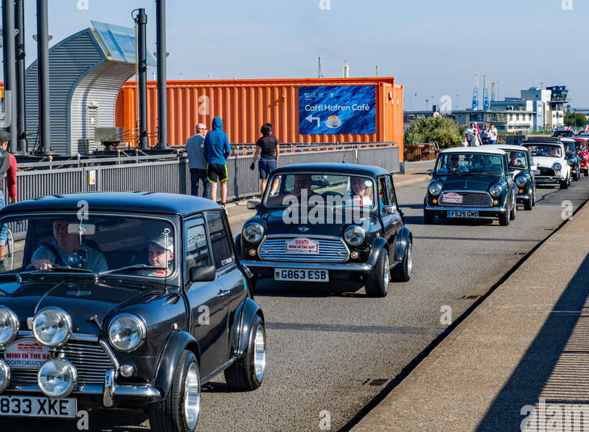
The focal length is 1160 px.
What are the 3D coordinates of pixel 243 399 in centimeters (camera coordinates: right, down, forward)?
(-37, 131, 826)

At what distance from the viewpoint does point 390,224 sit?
1407 centimetres

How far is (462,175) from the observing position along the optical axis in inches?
923

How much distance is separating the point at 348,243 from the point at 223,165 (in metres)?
9.97

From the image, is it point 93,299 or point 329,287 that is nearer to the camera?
point 93,299

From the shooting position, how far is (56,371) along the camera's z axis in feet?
21.6

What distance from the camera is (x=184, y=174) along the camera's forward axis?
25.6 m

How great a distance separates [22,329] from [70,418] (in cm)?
65

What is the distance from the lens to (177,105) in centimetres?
5154

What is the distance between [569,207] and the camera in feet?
91.9

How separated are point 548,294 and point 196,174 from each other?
1081cm

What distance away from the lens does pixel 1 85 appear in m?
54.4

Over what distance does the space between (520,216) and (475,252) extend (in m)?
8.17

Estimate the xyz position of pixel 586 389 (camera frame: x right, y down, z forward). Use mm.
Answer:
(2058, 1220, 8064)

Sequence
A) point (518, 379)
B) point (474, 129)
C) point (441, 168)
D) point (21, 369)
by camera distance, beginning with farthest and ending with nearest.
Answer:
point (474, 129) → point (441, 168) → point (518, 379) → point (21, 369)

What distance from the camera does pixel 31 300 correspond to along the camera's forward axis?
685 centimetres

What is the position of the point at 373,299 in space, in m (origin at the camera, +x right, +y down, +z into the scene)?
(0.92, 0.98, 13.46)

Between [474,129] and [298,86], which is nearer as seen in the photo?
[474,129]

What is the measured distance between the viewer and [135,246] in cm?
746

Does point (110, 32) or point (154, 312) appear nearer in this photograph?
point (154, 312)

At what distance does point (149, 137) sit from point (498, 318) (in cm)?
4236

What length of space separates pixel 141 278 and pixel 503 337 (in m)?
4.23

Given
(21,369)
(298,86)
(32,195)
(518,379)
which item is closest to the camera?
(21,369)
